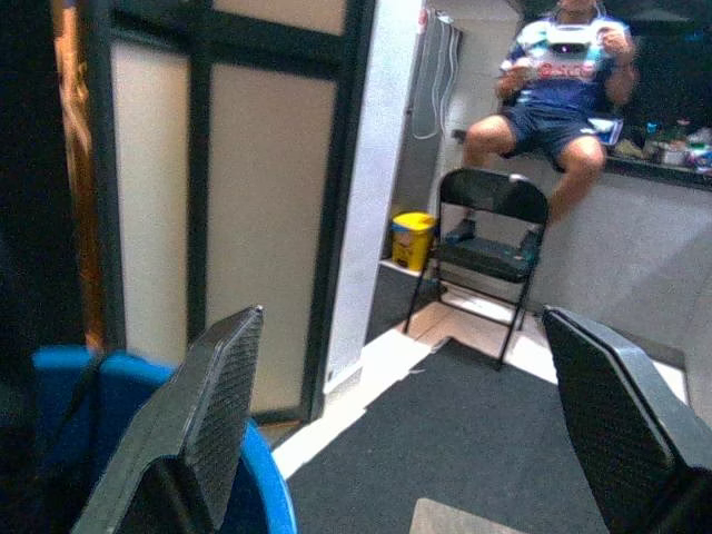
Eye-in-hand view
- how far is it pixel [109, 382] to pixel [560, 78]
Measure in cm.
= 175.5
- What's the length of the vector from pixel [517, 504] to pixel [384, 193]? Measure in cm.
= 79.1
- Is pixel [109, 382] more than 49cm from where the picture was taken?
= nope
